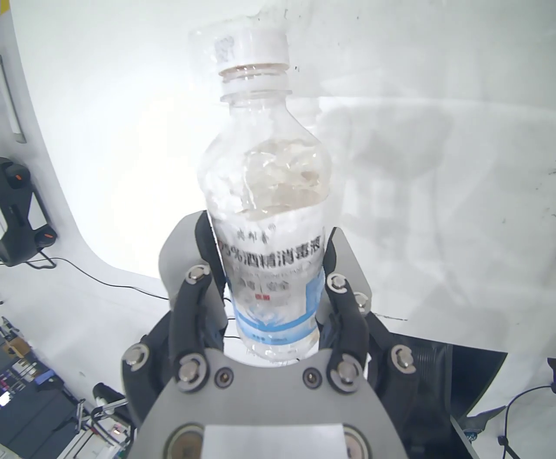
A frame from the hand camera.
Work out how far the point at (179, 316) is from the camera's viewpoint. 7.5 cm
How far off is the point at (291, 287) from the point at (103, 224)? 24.5 cm
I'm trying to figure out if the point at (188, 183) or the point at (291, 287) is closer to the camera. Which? the point at (291, 287)
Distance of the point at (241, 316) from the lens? 12.5 cm
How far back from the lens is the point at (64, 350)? 245.1 cm
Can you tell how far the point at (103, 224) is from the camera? 23.4 cm
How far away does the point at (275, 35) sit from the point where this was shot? 7.2 cm
